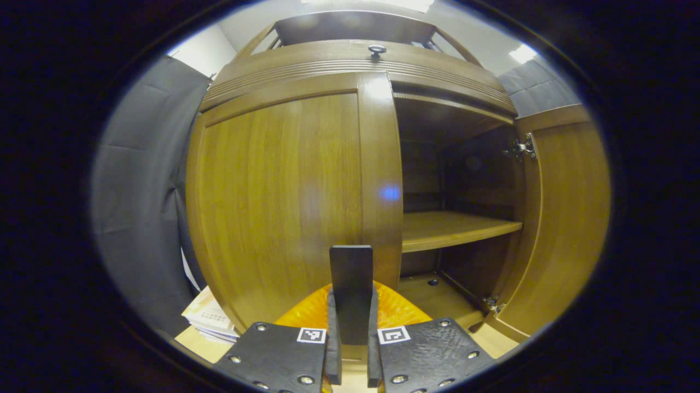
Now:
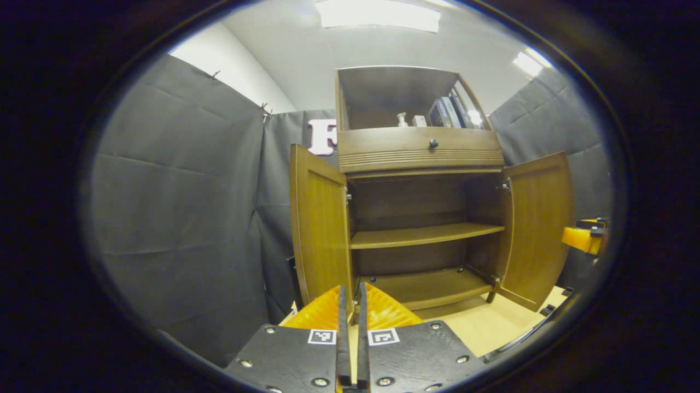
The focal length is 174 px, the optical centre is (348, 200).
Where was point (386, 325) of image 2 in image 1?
on the gripper
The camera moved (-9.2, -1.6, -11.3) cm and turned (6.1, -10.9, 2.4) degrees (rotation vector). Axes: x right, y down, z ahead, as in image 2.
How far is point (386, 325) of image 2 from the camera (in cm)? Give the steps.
In image 1: it moves with the camera, so can't triangulate
Depth by eye ≈ 6.5 cm
